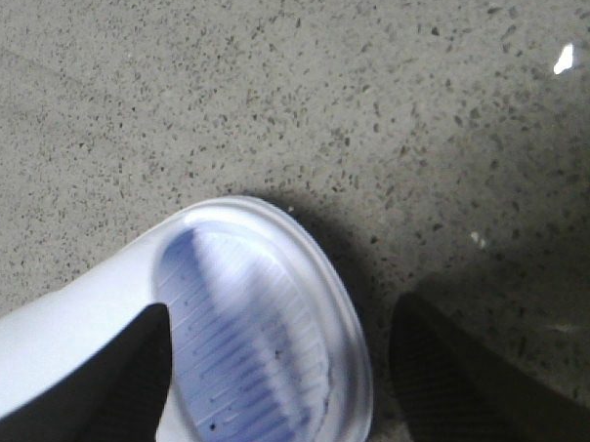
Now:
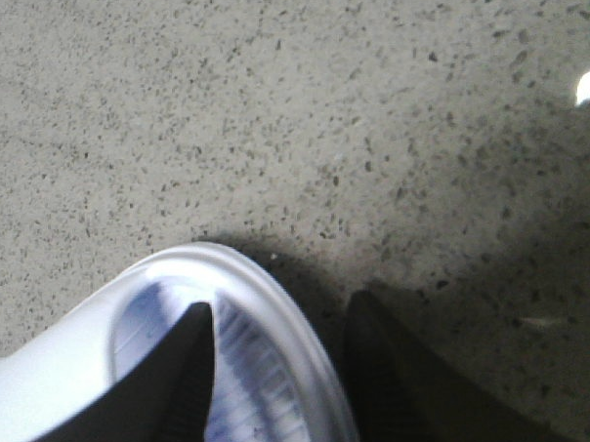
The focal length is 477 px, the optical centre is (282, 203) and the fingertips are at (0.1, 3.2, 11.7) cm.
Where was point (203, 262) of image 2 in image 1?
[236, 210]
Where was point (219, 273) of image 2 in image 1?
[251, 219]
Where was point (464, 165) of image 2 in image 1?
[459, 124]
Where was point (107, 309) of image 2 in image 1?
[151, 248]
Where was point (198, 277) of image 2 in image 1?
[232, 222]
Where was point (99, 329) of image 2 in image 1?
[142, 262]
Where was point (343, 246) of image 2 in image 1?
[352, 198]
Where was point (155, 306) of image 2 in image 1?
[189, 252]
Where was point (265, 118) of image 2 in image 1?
[285, 88]
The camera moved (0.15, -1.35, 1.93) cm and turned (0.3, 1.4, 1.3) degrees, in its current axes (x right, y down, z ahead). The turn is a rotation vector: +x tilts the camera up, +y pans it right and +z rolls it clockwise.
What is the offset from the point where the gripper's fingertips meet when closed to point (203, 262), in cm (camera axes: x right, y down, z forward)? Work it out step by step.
In image 1: (236, 210)
Lens distortion: small
With the camera's turn undone = (236, 210) rotated by (-0.3, -1.4, -1.3) degrees = (224, 214)
Parallax in y = 214 - 262 = -48 px
Pixels from centre = 214 - 203 = 11 px
Depth = (focal length * move down - pixels from centre * move ahead) / parallax = (477 * (-1.35) - 11 * 1.93) / (-48) = (-643.95 - 21.23) / (-48) = -665.18 / (-48) = 13.9 cm
Right of the camera = (x - centre x) * depth / focal length = (203 - 282) * 13.9 / 477 = -2.3 cm
Down from the camera = (y - centre y) * depth / focal length = (262 - 203) * 13.9 / 477 = 1.7 cm
Offset = (right, down, depth) - fingertips = (-2.3, 1.7, 13.9) - (0.1, 3.2, 11.7) = (-2.4, -1.5, 2.2) cm
Between the fingers? no
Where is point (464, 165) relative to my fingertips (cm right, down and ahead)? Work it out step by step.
In image 1: (459, 124)
Lens distortion: small
With the camera's turn undone = (459, 124) rotated by (-0.3, -1.4, -1.3) degrees = (444, 123)
Parallax in y = 123 - 165 = -42 px
Pixels from centre = 123 - 203 = -80 px
Depth = (focal length * move down - pixels from centre * move ahead) / parallax = (477 * (-1.35) - (-80) * 1.93) / (-42) = (-643.95 - (-154.4)) / (-42) = -489.55 / (-42) = 11.7 cm
Right of the camera = (x - centre x) * depth / focal length = (464 - 282) * 11.7 / 477 = 4.5 cm
Down from the camera = (y - centre y) * depth / focal length = (165 - 203) * 11.7 / 477 = -0.9 cm
Offset = (right, down, depth) - fingertips = (4.5, -0.9, 11.7) - (0.1, 3.2, 11.7) = (4.4, -4.1, 0.0) cm
Between the fingers? no
